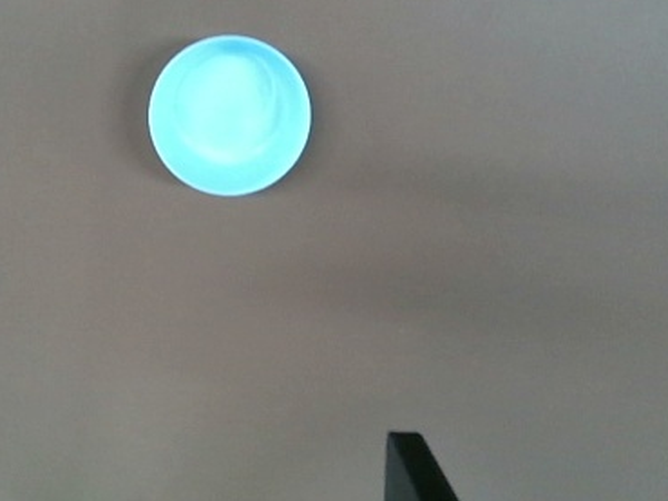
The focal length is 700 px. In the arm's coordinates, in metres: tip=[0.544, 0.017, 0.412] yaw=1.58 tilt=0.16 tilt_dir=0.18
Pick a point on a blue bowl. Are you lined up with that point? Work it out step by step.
Blue bowl: at (229, 113)
Where the gripper would land: (198, 127)
Offset right in the image ≈ 0.024 m
Offset up in the image ≈ 0.011 m
Image right, in the arm's axes = (cos(yaw), sin(yaw)) = (cos(1.58), sin(1.58)) = (-0.009, 1.000)
Image up, in the arm's axes = (-sin(yaw), cos(yaw)) = (-1.000, -0.009)
Move = offset right × image right + offset up × image up = 0.024 × (-0.009, 1.000) + 0.011 × (-1.000, -0.009) = (-0.011, 0.024) m
Target = tip + move = (0.544, 0.017) + (-0.011, 0.024) = (0.533, 0.041) m
Length of the move = √((-0.011)² + 0.024²) = 0.026 m
Lined up (within 0.02 m)? 0.026 ≥ 0.02, so no
